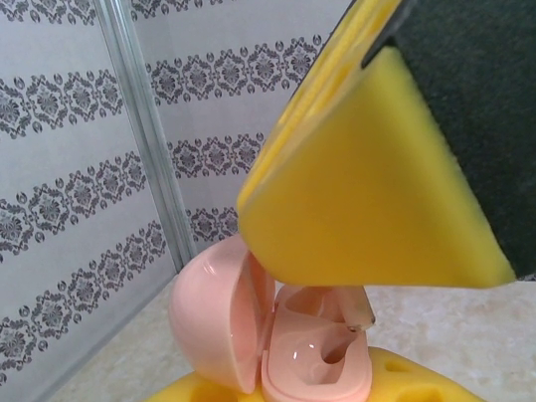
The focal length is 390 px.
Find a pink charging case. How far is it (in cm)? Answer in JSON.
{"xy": [229, 323], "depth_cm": 6.2}
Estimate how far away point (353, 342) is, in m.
0.078
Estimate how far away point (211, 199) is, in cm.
74.1
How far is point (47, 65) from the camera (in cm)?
53.3
